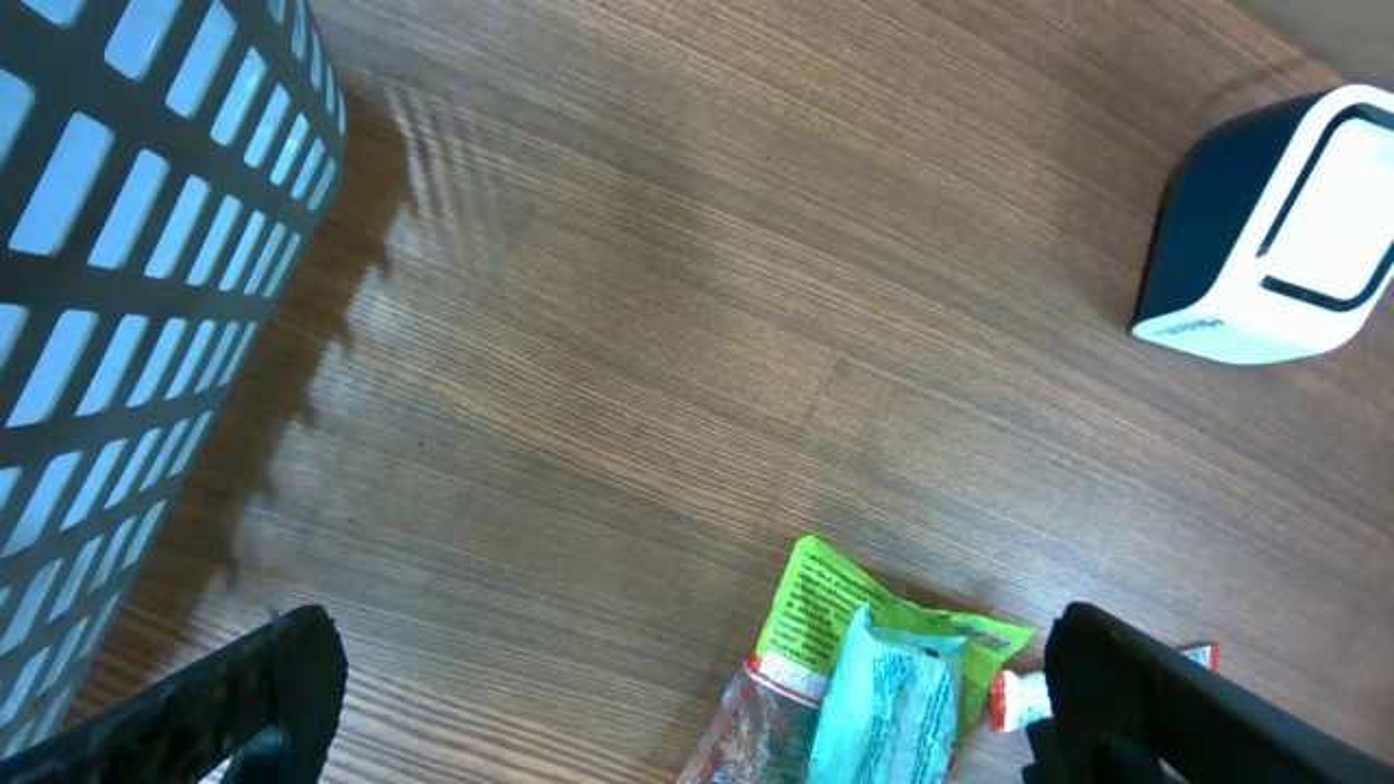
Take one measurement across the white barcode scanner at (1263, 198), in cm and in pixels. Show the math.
Actual size ≈ 12.5 cm
Edge pixels: (1263, 109), (1263, 362)
Size in the image = 362 - 109 = 253 px
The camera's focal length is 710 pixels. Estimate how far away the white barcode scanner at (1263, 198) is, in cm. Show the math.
Depth = focal length × actual size / size in the image = 710 × 12.5 / 253 = 35.1 cm
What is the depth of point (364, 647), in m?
0.318
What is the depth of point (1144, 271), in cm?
38.9
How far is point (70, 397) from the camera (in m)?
0.175
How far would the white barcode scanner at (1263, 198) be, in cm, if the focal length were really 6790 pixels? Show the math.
Depth = focal length × actual size / size in the image = 6790 × 12.5 / 253 = 335.5 cm
